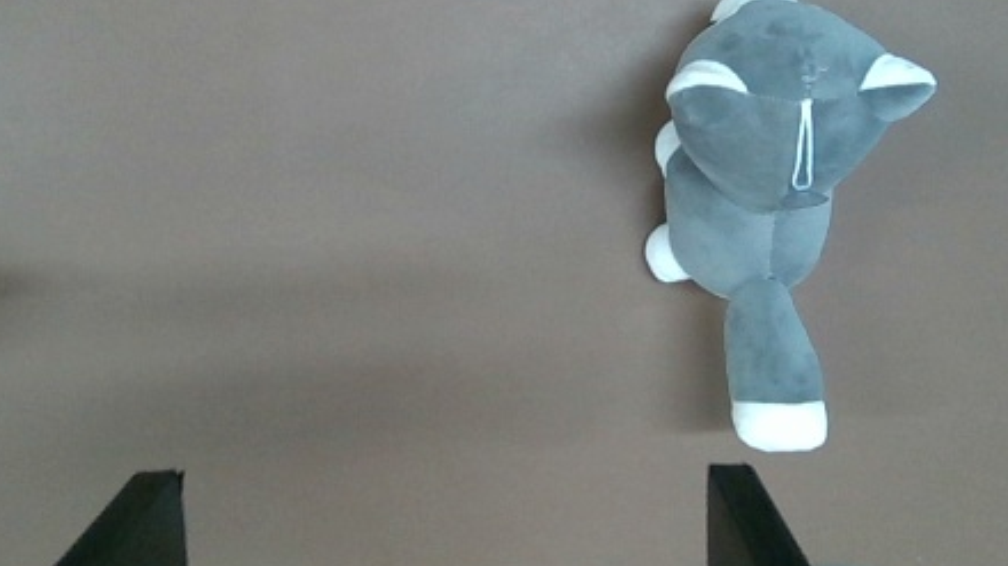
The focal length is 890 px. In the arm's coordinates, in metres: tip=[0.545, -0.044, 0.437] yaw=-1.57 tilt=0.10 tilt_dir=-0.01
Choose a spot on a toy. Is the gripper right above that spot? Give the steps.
Toy: at (782, 97)
Where the gripper would land: (483, 235)
Error right in the picture ≈ 0.156 m
Error up in the picture ≈ 0.084 m
Picture right, in the arm's axes = (cos(yaw), sin(yaw)) = (cos(-1.57), sin(-1.57)) = (0.001, -1.000)
Picture up, in the arm's axes = (-sin(yaw), cos(yaw)) = (1.000, 0.001)
Move = error right × picture right + error up × picture up = 0.156 × (0.001, -1.000) + 0.084 × (1.000, 0.001) = (0.084, -0.156) m
Target = tip + move = (0.545, -0.044) + (0.084, -0.156) = (0.629, -0.200) m
Distance to move = √(0.084² + (-0.156)²) = 0.177 m
Lined up (within 0.02 m)? 0.177 ≥ 0.02, so no
